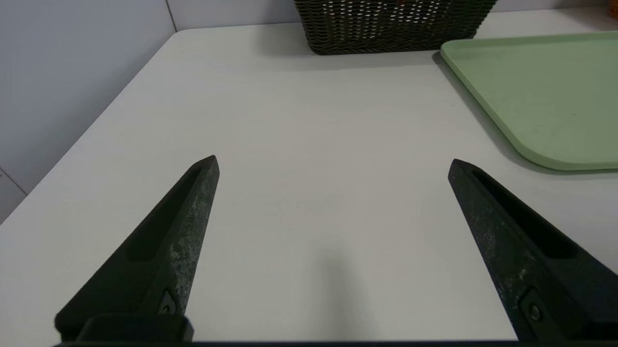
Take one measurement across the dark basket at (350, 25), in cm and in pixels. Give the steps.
Real size ≈ 23.8 cm
Opposite edges: (303, 27), (478, 27)
Size in pixels = 478 − 303 = 175 px
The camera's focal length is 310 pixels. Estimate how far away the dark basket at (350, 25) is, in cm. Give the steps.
Depth = focal length × real size / size in pixels = 310 × 23.8 / 175 = 42.2 cm
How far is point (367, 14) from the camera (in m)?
0.400
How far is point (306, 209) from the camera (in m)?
0.239
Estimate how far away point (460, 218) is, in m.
0.224
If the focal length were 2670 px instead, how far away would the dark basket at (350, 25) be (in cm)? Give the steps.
Depth = focal length × real size / size in pixels = 2670 × 23.8 / 175 = 363.1 cm
